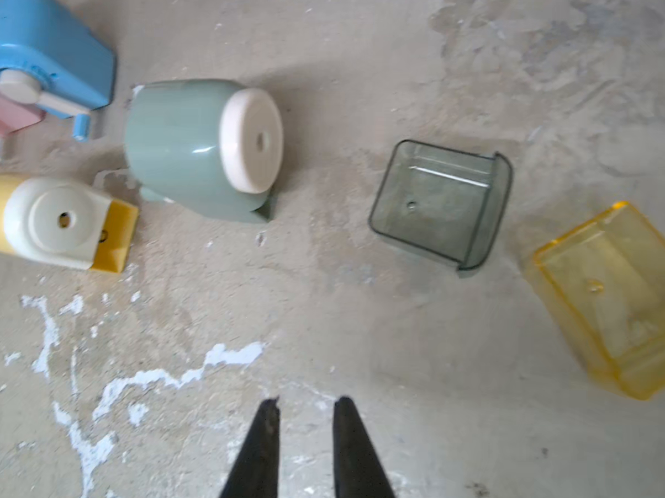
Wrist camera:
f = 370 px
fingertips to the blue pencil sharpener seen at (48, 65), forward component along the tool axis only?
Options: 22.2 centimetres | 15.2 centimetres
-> 22.2 centimetres
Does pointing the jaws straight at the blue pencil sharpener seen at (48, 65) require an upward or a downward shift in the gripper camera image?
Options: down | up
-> up
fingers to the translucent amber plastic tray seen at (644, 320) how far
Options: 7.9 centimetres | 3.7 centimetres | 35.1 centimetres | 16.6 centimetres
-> 16.6 centimetres
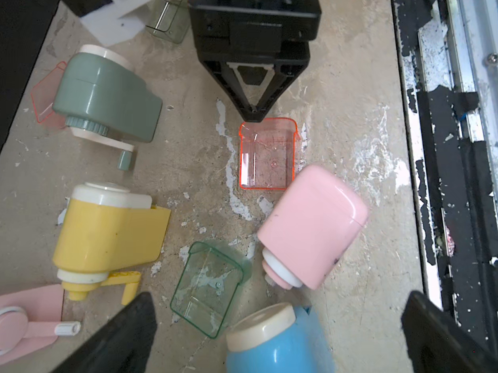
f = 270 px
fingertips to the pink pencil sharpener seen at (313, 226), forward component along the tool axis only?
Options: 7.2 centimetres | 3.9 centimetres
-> 7.2 centimetres
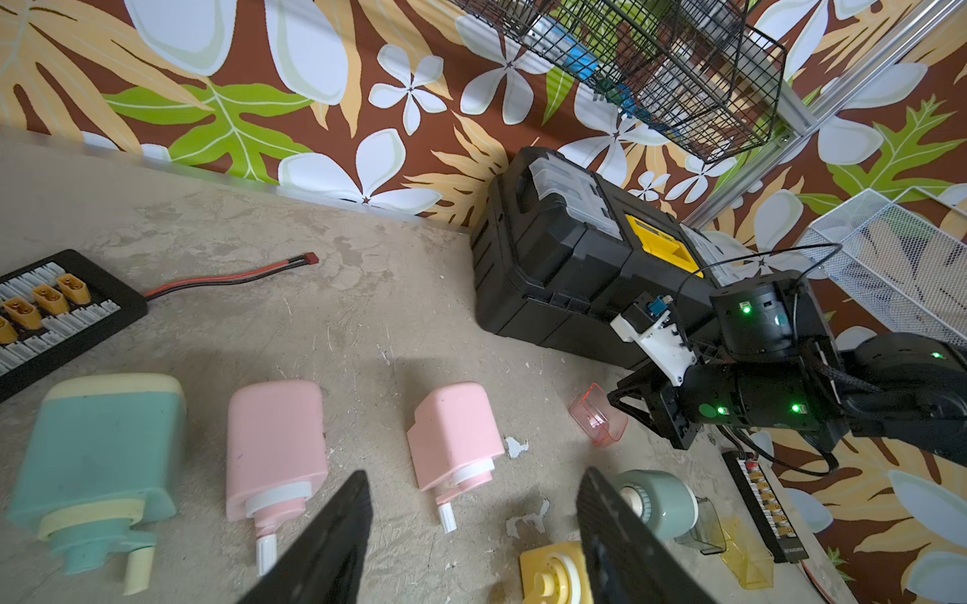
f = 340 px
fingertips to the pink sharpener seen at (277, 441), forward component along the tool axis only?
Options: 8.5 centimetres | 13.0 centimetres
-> 8.5 centimetres
